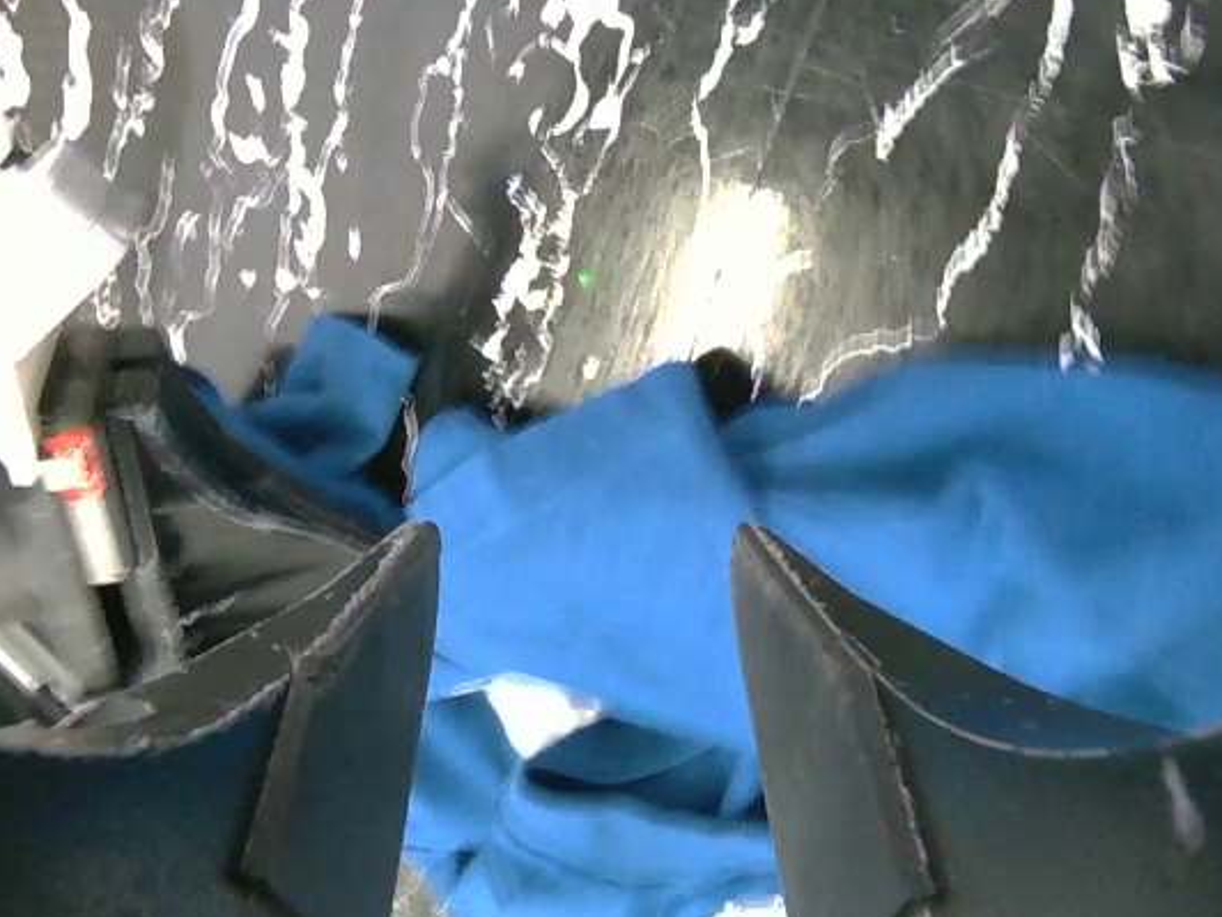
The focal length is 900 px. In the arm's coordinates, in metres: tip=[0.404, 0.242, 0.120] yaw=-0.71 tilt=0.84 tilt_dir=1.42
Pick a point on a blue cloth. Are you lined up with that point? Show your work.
Blue cloth: at (1101, 532)
Spot straight below the gripper: (780, 436)
Offset right in the picture: about 0.074 m
Offset up in the picture: about -0.014 m
Picture right, in the arm's axes = (cos(yaw), sin(yaw)) = (cos(-0.71), sin(-0.71)) = (0.758, -0.652)
Picture up, in the arm's axes = (-sin(yaw), cos(yaw)) = (0.652, 0.758)
Move = offset right * picture right + offset up * picture up = 0.074 * (0.758, -0.652) + (-0.014) * (0.652, 0.758) = (0.047, -0.059) m
Target = tip + move = (0.404, 0.242) + (0.047, -0.059) = (0.451, 0.183) m
Distance to move = sqrt(0.047^2 + (-0.059)^2) = 0.075 m
Lined up (within 0.02 m)? 0.075 >= 0.02, so no
